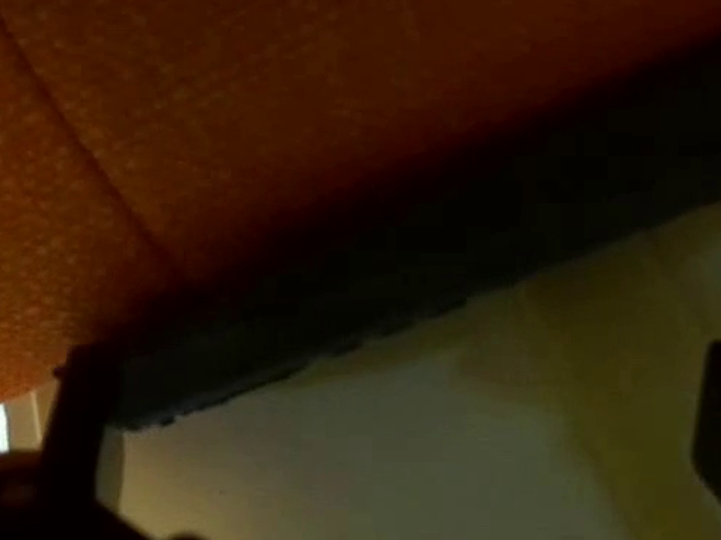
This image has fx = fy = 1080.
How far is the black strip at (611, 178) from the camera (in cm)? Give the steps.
Physical size ~ 2.4 cm
Edge pixels: (579, 100), (634, 234)
Apparent size = sqrt((634 - 579)**2 + (234 - 100)**2) = 145 px
Distance = focal length * physical size / apparent size = 1080 * 2.4 / 145 = 17.9 cm
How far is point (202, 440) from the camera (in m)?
0.237
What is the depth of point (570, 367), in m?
0.207
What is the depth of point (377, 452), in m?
0.217
